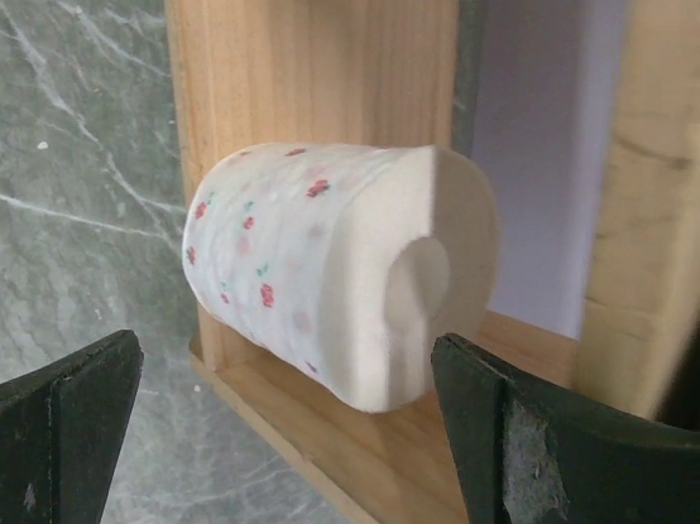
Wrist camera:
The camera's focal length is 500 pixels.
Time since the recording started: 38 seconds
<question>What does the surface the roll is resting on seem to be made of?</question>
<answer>Light-coloured wood</answer>
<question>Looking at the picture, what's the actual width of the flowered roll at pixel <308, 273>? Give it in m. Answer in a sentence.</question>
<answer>That'd be about 0.098 m.</answer>
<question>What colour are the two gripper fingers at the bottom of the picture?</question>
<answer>Black or dark grey</answer>
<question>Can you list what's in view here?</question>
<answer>There is a paper roll with a printed pattern, some wooden boards, a veined marble-look surface and two dark gripper fingers.</answer>
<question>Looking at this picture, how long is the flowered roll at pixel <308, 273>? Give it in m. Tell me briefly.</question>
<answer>0.151 m end to end.</answer>
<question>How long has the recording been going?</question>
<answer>The recording has been going for 38 seconds.</answer>
